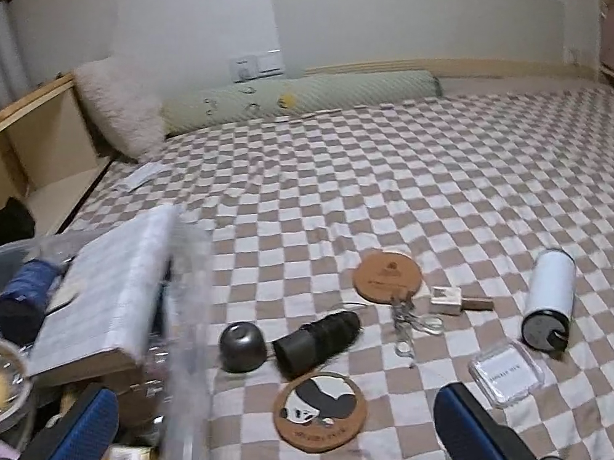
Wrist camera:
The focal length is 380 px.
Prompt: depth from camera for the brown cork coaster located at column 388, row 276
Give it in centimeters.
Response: 50.5 cm

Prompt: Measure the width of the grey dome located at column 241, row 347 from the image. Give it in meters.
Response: 0.056 m

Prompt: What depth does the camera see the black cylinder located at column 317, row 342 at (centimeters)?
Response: 41.6 cm

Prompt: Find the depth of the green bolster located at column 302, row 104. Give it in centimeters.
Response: 104.9 cm

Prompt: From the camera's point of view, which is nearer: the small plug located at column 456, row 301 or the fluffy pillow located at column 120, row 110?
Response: The small plug

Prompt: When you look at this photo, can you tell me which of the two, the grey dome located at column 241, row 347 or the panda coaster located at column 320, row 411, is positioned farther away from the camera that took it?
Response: The grey dome

